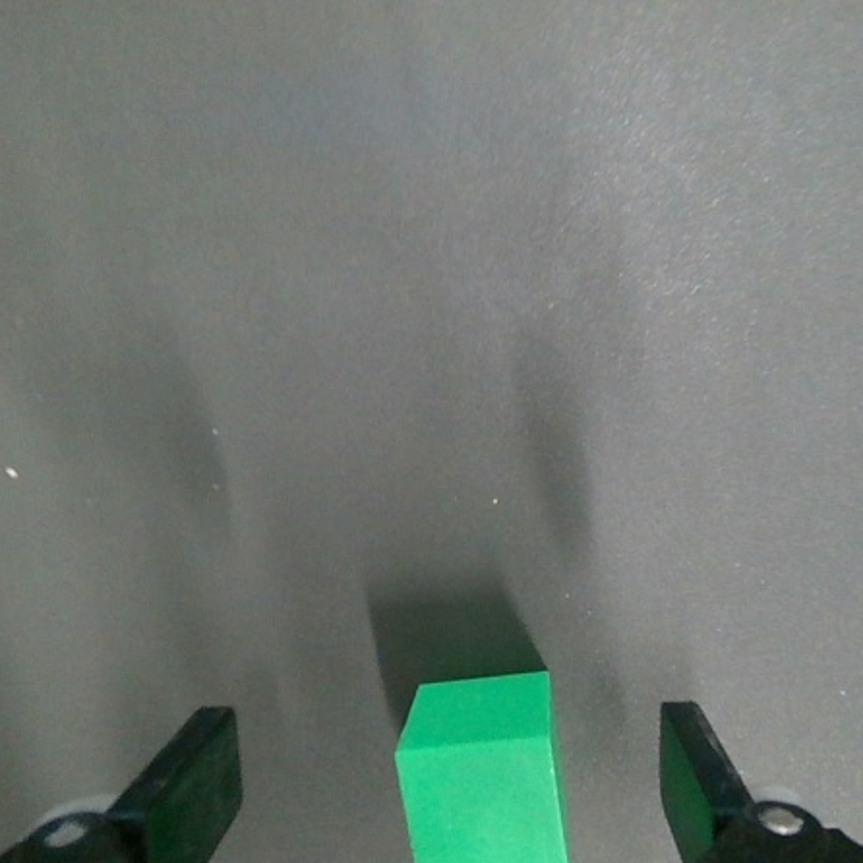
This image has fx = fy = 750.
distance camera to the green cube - 6 inches
